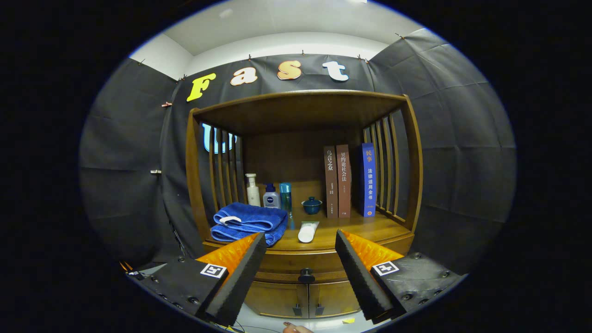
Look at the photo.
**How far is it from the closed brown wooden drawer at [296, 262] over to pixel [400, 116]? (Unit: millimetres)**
I'd say 1126 mm.

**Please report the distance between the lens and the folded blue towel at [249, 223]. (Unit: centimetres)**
Roughly 33.8 cm from the viewpoint.

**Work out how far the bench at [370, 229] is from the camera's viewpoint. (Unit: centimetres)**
That's 34.7 cm.

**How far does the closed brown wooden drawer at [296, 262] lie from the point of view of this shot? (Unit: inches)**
About 10.5 in.

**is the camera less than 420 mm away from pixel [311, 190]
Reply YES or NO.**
NO

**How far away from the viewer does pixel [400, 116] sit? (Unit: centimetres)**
About 81.8 cm.

